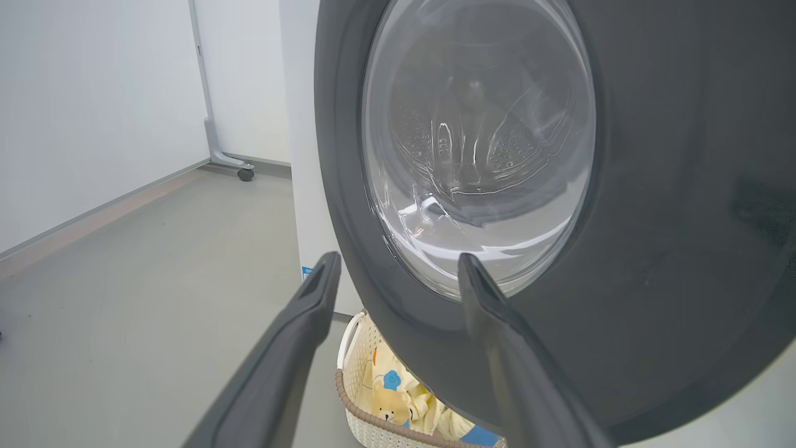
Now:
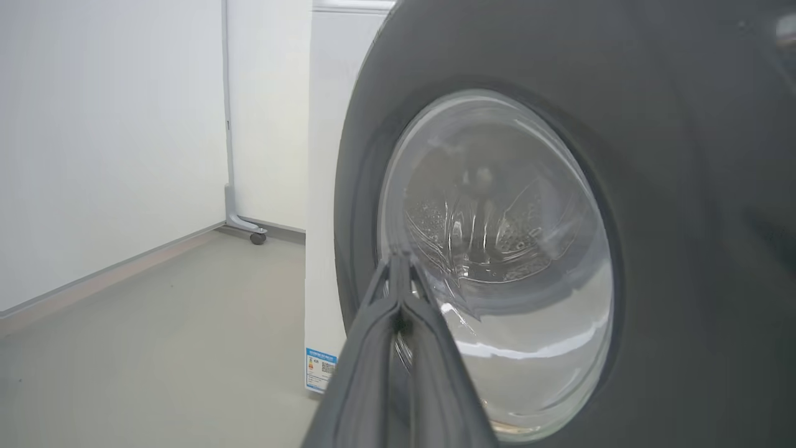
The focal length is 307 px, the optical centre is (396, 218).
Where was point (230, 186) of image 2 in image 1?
[210, 121]
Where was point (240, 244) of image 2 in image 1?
[229, 182]
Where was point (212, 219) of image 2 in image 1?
[196, 157]
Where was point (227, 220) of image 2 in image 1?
[212, 157]
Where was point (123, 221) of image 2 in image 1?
[103, 159]
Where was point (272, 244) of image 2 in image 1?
[260, 180]
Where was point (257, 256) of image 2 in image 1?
[246, 193]
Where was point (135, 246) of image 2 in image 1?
[120, 185]
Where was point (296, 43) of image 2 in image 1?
out of view
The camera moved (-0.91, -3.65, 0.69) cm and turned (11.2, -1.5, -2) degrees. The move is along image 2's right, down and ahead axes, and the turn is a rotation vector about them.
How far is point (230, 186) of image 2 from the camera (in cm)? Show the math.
In image 1: (210, 121)
Lens distortion: small
With the camera's turn undone = (210, 121) rotated by (-11.2, 1.5, 2) degrees = (231, 179)
Shift in y = 179 − 186 = -7 px, too small to triangulate
Depth ≈ 128.9 cm
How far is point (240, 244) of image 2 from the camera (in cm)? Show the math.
In image 1: (229, 182)
Lens distortion: small
With the camera's turn undone = (229, 182) rotated by (-11.2, 1.5, 2) degrees = (240, 237)
Shift in y = 237 − 244 = -7 px, too small to triangulate
Depth ≈ 127.6 cm
